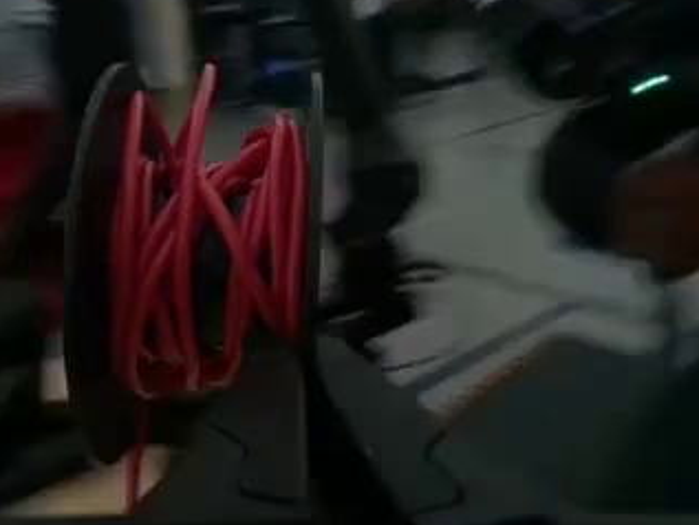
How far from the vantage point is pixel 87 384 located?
111mm

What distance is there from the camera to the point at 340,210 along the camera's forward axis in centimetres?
63.5

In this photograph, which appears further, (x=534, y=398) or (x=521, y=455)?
(x=534, y=398)

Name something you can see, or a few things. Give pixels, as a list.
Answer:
- red wire [197,241]

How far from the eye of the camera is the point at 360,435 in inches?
2.98

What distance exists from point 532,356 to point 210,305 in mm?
2169

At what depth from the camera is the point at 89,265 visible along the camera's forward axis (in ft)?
0.360

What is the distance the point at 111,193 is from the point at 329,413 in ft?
0.182

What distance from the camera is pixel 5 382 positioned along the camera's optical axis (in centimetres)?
22.7

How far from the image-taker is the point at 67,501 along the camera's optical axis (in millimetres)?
449

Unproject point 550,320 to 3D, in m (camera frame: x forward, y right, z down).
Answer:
(2.415, 0.632, 0.187)

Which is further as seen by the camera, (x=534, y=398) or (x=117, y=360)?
(x=534, y=398)

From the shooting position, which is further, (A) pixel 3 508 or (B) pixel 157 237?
(A) pixel 3 508

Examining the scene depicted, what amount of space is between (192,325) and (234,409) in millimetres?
38

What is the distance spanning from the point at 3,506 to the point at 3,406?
0.267 metres

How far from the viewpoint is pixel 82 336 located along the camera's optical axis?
0.357 feet

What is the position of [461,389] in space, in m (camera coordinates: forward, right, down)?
(2.053, 0.302, 0.351)

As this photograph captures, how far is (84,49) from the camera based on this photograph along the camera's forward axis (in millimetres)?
407
